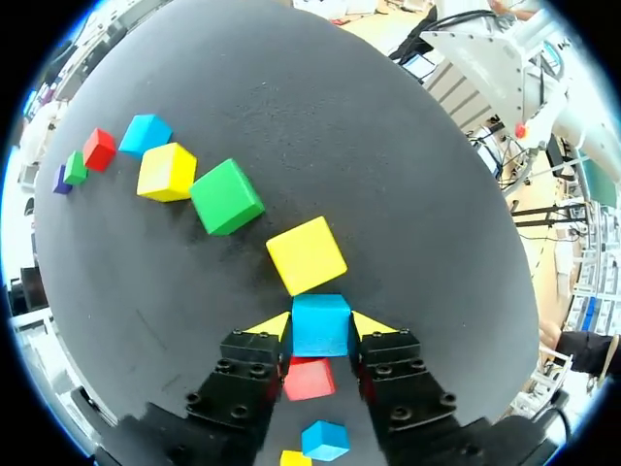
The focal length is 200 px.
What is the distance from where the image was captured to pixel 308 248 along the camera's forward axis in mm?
99

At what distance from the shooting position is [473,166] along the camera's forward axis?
0.140m

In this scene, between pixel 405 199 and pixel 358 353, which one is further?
pixel 405 199

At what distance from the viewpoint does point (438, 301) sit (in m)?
0.135

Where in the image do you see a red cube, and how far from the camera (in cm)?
(310, 379), 9.9 cm

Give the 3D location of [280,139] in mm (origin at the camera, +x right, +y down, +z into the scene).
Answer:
(-27, -67, 127)

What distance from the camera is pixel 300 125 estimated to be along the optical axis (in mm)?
128

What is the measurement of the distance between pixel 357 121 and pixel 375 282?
11.5cm

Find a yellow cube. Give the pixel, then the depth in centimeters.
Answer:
[165, 171], 9.1 centimeters

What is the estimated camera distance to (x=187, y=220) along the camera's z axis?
12.2cm

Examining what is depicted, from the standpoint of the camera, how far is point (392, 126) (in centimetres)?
13.3

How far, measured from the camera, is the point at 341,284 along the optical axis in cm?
13.0

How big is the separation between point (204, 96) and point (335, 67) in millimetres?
115

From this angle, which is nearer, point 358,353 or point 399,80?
point 358,353

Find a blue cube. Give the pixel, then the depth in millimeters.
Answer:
(319, 325), 100 millimeters

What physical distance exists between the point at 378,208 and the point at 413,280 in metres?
0.057

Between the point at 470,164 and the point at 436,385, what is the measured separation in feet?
0.579

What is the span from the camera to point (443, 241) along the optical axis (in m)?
0.136

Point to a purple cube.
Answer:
(61, 182)

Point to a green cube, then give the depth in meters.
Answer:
(226, 196), 0.096 meters

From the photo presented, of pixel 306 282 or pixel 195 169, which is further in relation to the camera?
pixel 195 169

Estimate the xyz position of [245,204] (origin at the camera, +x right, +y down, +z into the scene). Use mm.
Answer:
(-37, -17, 97)
